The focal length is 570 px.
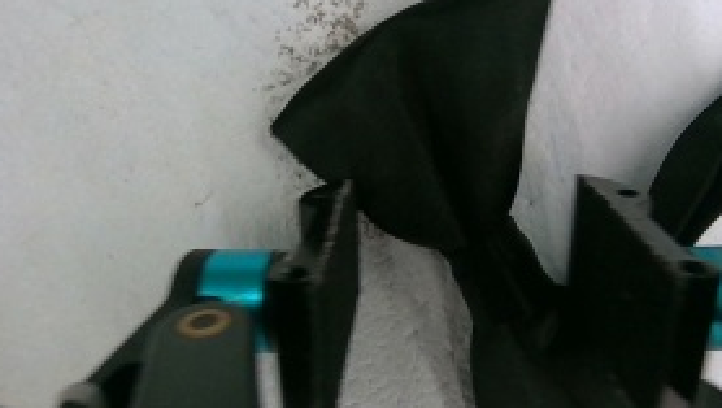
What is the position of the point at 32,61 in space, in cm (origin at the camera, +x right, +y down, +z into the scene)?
(-5.8, -2.5, 10.4)

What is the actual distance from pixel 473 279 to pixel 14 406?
0.089m

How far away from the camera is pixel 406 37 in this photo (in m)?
0.096

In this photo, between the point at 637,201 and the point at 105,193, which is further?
the point at 105,193

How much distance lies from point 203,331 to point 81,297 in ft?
0.179

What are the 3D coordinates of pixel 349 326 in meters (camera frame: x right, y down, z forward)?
(-0.002, 0.019, 0.086)

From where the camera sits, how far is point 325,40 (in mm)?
107

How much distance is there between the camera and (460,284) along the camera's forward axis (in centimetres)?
11.0

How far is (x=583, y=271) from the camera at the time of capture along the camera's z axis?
89 millimetres

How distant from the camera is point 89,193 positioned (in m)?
0.107

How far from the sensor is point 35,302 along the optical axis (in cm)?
10.8

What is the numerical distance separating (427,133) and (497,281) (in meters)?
0.031

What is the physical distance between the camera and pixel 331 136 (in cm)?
10.2

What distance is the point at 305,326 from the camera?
68mm

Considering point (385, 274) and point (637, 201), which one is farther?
point (385, 274)
